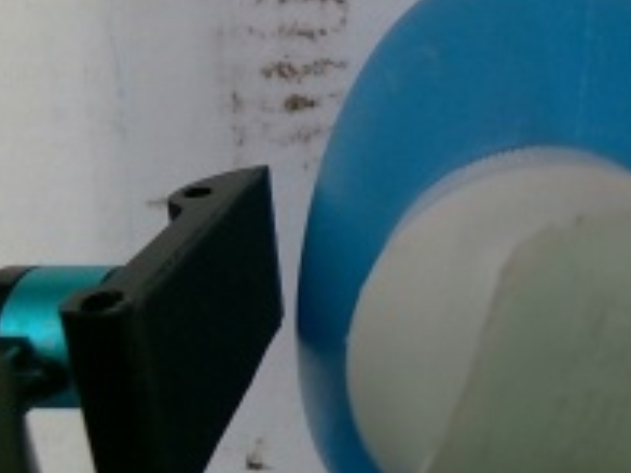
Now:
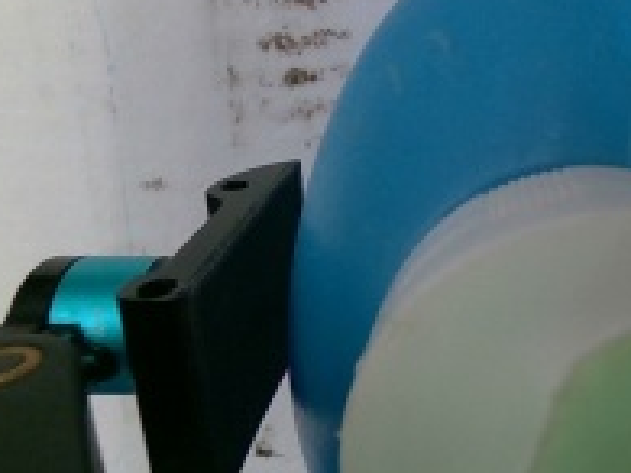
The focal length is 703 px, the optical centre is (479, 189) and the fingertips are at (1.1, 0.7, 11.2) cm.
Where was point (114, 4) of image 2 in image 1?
[128, 33]
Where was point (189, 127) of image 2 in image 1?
[193, 149]
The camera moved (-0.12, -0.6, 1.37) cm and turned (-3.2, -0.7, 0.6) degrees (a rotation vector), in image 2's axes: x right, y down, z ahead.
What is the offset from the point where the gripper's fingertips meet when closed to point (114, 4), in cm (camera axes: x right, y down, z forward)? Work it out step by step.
In image 1: (128, 33)
Lens distortion: small
Corrected for the turn = (128, 33) rotated by (3.2, 0.7, -0.6) degrees = (132, -4)
Shift in x = 132 - 114 = 18 px
Pixels from centre = 132 - 479 = -347 px
Depth = (focal length * move right - pixels from centre * move ahead) / shift = (703 * (-0.12) - (-347) * 1.37) / 18 = (-84.36 - (-475.39)) / 18 = 391.03 / 18 = 21.7 cm
Right of the camera = (x - centre x) * depth / focal length = (114 - 479) * 21.7 / 703 = -11.3 cm
Down from the camera = (y - centre y) * depth / focal length = (4 - 189) * 21.7 / 703 = -5.7 cm
From the fingertips = (right, down, depth) - fingertips = (-11.3, -5.7, 21.7) - (1.1, 0.7, 11.2) = (-12.4, -6.4, 10.5) cm
Is that point where the fingertips would close? no
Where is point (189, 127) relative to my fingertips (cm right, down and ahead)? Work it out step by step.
In image 1: (193, 149)
Lens distortion: small
Corrected for the turn = (193, 149) rotated by (3.2, 0.7, -0.6) degrees = (201, 113)
Shift in y = 113 - 127 = -14 px
Pixels from centre = 113 - 189 = -76 px
Depth = (focal length * move down - pixels from centre * move ahead) / shift = (703 * (-0.6) - (-76) * 1.37) / (-14) = (-421.8 - (-104.12)) / (-14) = -317.68 / (-14) = 22.7 cm
Right of the camera = (x - centre x) * depth / focal length = (189 - 479) * 22.7 / 703 = -9.4 cm
Down from the camera = (y - centre y) * depth / focal length = (127 - 189) * 22.7 / 703 = -2.0 cm
From the fingertips = (right, down, depth) - fingertips = (-9.4, -2.0, 22.7) - (1.1, 0.7, 11.2) = (-10.5, -2.7, 11.5) cm
Is that point where the fingertips would close? no
